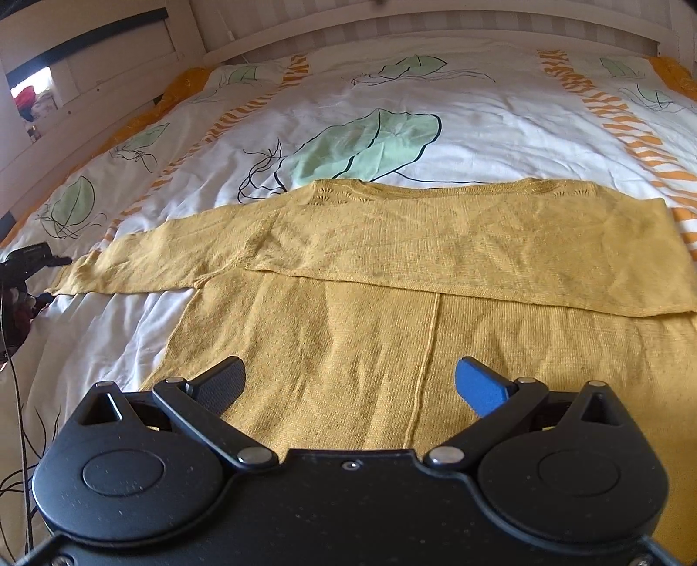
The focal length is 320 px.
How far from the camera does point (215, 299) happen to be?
25.6cm

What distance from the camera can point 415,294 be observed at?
0.209m

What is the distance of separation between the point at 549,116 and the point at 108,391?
55.8cm

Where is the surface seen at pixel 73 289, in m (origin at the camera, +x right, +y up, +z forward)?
(-0.391, -0.006, 0.331)

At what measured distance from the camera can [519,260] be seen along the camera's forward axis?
7.85 inches

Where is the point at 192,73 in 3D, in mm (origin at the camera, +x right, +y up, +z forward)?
(-636, 840, 976)

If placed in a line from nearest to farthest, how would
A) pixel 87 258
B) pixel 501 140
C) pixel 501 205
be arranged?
pixel 501 205 → pixel 501 140 → pixel 87 258

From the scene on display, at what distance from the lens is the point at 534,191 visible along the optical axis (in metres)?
0.250

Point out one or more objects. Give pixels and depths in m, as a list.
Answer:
- leaf-patterned duvet (435,100): 0.500 m
- mustard-yellow sweater (392,278): 0.221 m

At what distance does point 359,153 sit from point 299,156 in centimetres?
9.6

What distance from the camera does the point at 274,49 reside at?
1003 mm

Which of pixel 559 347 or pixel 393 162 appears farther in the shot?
pixel 393 162

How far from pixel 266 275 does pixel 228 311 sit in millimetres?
45

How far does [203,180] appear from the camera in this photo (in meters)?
0.489

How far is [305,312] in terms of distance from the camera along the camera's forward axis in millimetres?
225

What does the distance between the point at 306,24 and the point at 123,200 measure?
2.910 feet

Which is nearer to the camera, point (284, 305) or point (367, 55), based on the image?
point (284, 305)

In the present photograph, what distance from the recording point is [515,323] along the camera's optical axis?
17.3cm
